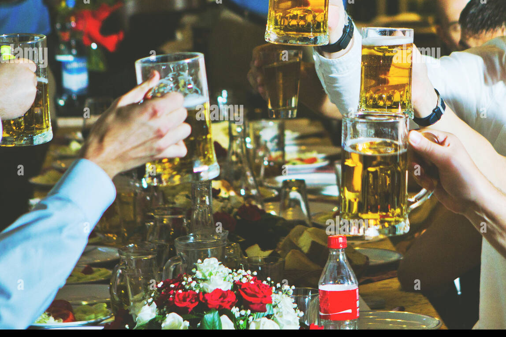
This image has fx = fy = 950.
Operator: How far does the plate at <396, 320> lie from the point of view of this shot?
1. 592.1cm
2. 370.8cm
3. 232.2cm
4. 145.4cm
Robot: 4
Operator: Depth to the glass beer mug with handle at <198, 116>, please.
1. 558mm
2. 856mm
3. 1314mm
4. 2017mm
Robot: 3
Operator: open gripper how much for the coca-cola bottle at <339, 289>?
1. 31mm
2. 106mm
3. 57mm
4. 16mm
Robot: 3
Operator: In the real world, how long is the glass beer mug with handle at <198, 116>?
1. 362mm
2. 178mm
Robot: 2
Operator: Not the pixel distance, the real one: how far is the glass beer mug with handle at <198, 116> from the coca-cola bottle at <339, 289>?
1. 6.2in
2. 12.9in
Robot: 2
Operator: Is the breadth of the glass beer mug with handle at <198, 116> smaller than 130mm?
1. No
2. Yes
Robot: 2
